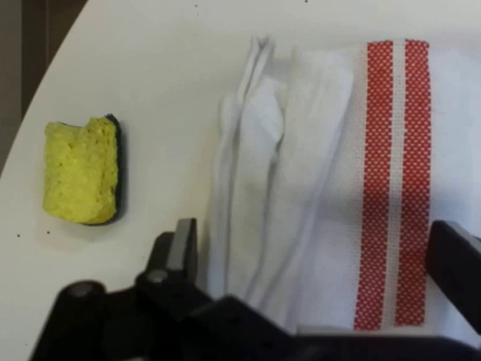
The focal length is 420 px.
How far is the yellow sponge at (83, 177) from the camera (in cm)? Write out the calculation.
Physical span ~ 6.6 cm
Edges: (82, 224), (85, 123)
Span in the image = sqrt((85 - 82)**2 + (224 - 123)**2) = 101 px
Distance from the camera = focal length * physical span / span in the image = 420 * 6.6 / 101 = 27.4 cm
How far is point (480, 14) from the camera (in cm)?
20.3
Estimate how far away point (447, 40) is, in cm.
20.8
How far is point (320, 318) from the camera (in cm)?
18.1
